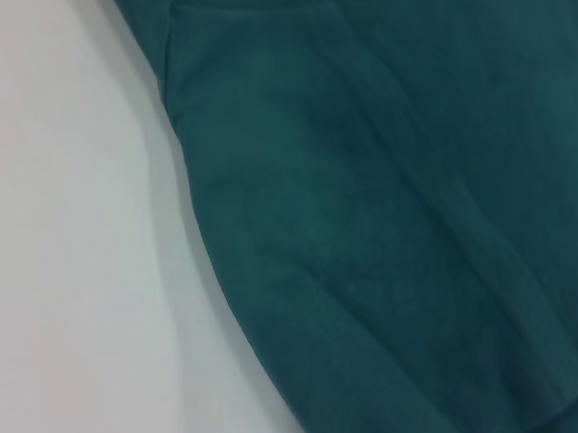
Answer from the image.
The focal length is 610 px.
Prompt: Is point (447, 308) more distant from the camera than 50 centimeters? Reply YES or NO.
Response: NO

